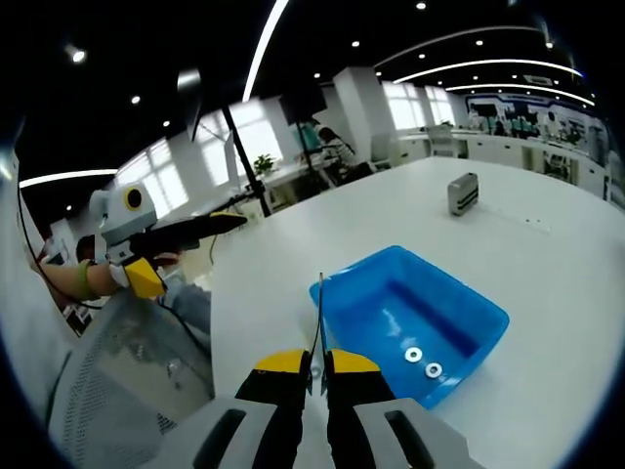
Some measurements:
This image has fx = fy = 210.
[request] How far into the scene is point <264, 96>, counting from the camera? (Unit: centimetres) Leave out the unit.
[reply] 336.1
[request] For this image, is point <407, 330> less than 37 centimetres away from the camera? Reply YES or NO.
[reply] YES
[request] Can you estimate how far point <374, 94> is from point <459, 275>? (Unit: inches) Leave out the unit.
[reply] 169.0
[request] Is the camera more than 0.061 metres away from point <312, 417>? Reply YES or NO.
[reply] YES
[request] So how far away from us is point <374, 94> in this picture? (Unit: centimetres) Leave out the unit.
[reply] 305.5
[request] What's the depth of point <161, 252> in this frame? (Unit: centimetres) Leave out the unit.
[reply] 21.9
